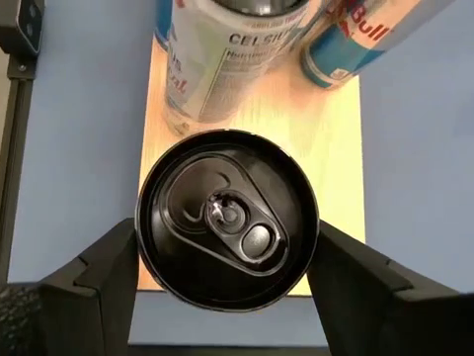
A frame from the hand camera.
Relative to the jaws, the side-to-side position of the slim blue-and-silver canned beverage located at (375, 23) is 108 millimeters right.
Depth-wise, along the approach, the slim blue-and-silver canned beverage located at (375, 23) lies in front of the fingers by 135 millimeters.
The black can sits 15 millimeters from the gripper's fingertips.
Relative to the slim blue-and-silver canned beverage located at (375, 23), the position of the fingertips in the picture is lower.
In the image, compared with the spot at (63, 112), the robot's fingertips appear lower.
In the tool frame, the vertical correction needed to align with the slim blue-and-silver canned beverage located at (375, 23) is 78 millimeters up.
